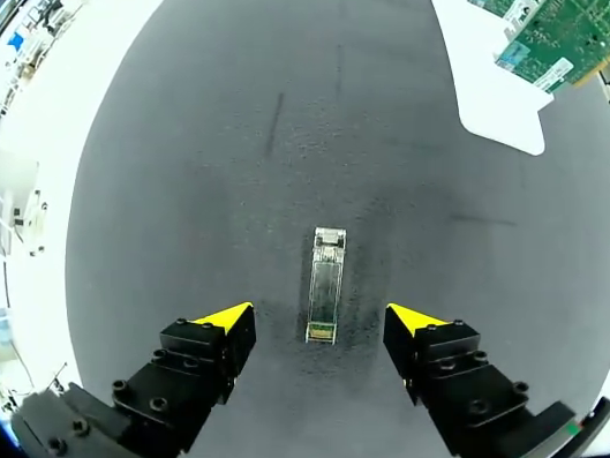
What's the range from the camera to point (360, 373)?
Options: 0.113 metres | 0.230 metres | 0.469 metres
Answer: 0.113 metres
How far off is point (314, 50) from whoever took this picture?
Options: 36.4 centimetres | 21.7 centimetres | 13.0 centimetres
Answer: 13.0 centimetres
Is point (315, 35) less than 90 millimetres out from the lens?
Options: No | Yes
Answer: No
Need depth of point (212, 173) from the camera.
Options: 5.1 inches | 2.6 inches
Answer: 5.1 inches
